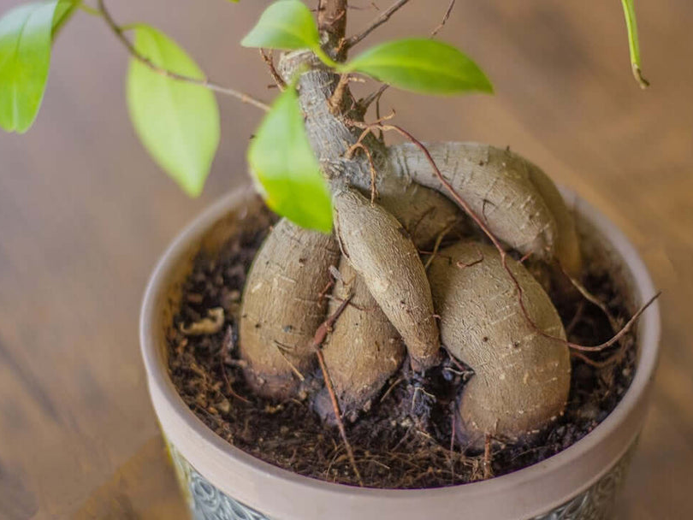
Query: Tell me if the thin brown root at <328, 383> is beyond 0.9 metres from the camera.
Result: no
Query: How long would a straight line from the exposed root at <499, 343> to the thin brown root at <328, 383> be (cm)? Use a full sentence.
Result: Measured point to point, the exposed root at <499, 343> and the thin brown root at <328, 383> are 4.8 centimetres apart.
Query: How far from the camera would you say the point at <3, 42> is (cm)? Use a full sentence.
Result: From where the picture was taken, the point at <3, 42> is about 29.2 centimetres away.
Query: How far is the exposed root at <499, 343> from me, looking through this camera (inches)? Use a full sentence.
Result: In this image, the depth of the exposed root at <499, 343> is roughly 13.8 inches.
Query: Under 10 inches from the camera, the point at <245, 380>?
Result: no
